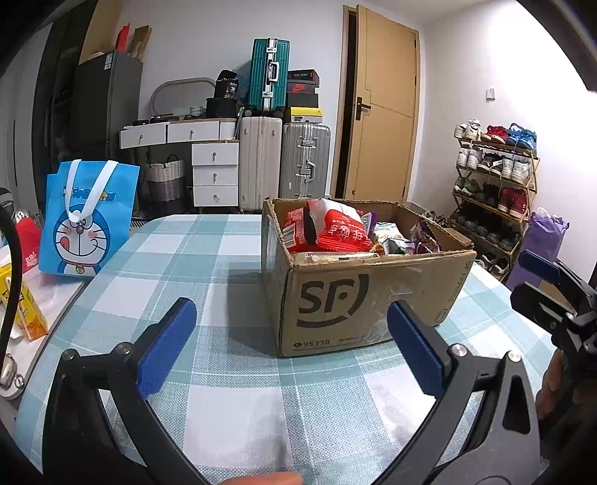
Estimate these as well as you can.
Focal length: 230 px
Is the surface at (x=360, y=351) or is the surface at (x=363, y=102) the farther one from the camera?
the surface at (x=363, y=102)

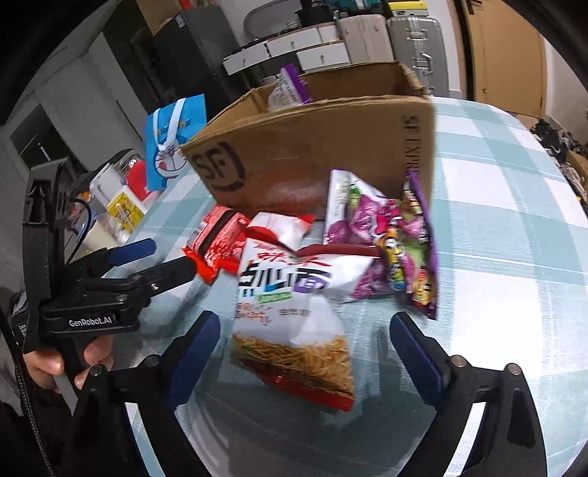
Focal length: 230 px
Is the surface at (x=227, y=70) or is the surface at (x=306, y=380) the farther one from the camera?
the surface at (x=227, y=70)

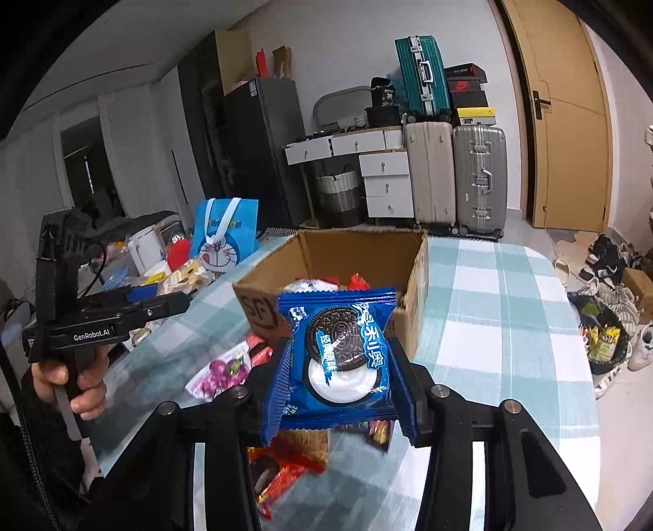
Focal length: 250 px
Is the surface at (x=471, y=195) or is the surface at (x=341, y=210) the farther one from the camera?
the surface at (x=341, y=210)

